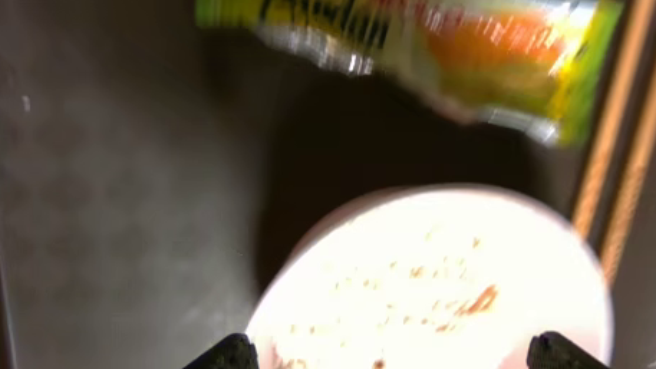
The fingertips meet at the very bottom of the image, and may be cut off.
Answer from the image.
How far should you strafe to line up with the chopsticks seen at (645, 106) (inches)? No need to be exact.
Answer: 4 in to the right
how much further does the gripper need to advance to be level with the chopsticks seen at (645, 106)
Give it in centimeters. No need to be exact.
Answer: 12 cm
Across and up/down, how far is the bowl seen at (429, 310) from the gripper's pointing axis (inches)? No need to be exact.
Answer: 1 in to the right and 2 in down
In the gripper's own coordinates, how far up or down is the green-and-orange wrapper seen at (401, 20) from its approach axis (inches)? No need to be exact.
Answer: 2 in up
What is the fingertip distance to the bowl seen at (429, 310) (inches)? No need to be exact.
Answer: 3 in
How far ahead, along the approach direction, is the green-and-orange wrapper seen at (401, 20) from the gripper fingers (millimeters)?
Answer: 94 mm
